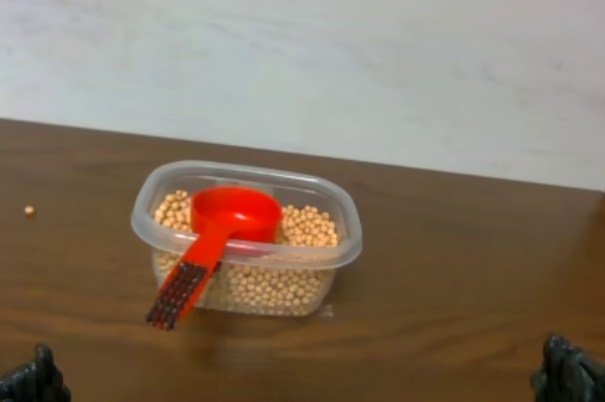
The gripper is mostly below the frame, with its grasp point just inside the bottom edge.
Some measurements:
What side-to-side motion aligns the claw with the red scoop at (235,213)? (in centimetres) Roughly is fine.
Something like 4 centimetres left.
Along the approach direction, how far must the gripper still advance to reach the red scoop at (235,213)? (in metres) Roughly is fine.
The red scoop at (235,213) is 0.25 metres ahead.
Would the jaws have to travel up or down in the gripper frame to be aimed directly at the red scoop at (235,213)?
The gripper should go down.
